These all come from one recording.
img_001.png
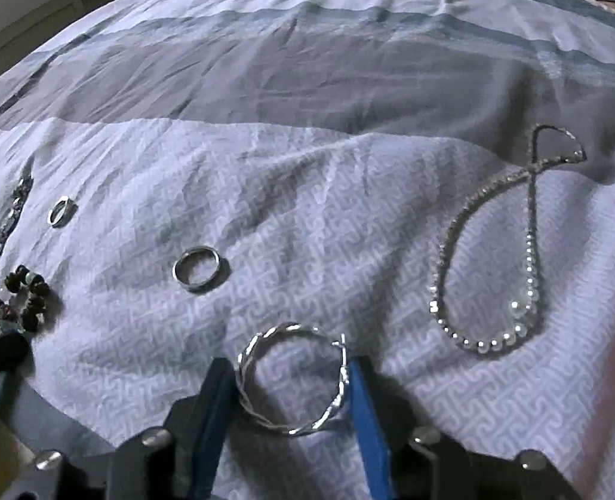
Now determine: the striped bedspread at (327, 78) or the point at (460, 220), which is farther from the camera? The striped bedspread at (327, 78)
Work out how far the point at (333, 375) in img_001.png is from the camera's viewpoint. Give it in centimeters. 11.4 centimeters
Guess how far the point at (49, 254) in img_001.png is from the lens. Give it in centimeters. 16.4 centimeters
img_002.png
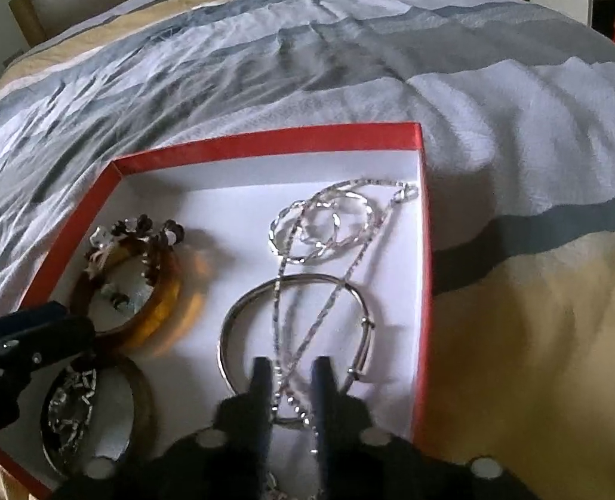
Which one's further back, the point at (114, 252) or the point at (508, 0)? The point at (508, 0)
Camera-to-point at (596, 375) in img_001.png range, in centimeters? 9.4 centimeters
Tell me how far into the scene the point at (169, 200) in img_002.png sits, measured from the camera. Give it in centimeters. 23.4 centimeters
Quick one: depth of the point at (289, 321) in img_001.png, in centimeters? 12.7 centimeters
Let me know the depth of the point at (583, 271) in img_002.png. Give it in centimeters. 12.7 centimeters
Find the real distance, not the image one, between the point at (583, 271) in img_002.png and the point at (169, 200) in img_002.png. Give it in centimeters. 24.3 centimeters
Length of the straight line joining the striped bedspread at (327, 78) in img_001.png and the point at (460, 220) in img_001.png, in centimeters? 14.4 centimeters
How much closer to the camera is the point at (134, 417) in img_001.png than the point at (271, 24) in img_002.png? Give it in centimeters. 41.9 centimeters
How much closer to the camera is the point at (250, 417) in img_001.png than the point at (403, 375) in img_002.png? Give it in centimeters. 2.6 centimeters
